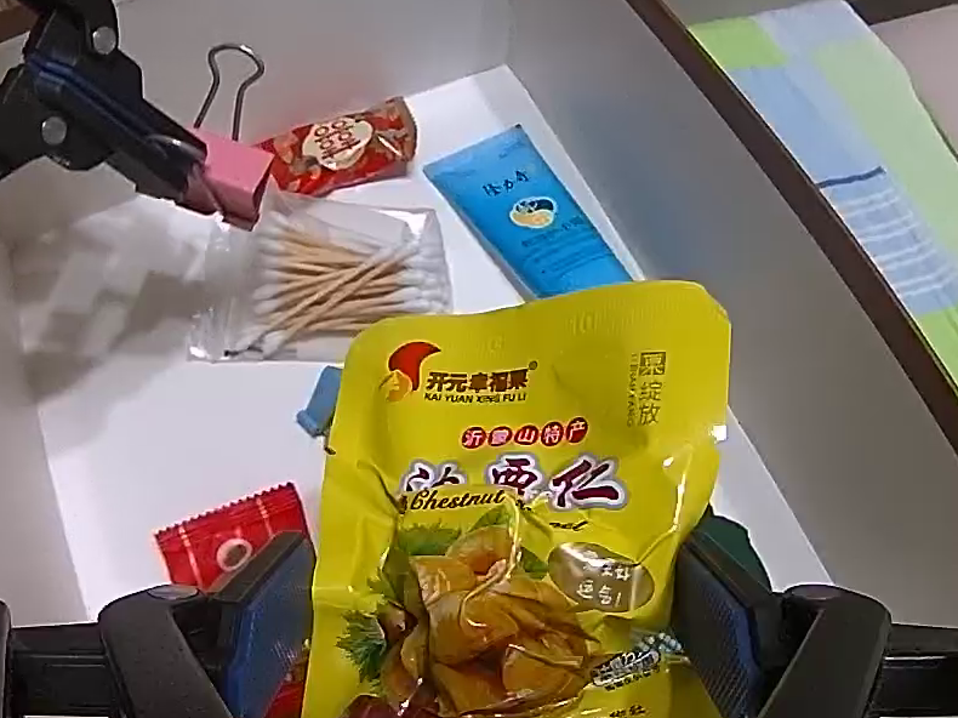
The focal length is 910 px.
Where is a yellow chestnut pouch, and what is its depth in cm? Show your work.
Position in the image: (519, 466)
Edges: (318, 534), (679, 544)
Apparent size = √((679 - 318)² + (544 - 534)²) = 361 px
Real size ≈ 5.9 cm
Depth = focal length × real size / apparent size = 910 × 5.9 / 361 = 14.9 cm
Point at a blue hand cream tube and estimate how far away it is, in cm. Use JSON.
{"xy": [499, 181], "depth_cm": 36.7}
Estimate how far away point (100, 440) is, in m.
0.32
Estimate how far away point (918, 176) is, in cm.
38.5
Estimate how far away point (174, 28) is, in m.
0.31
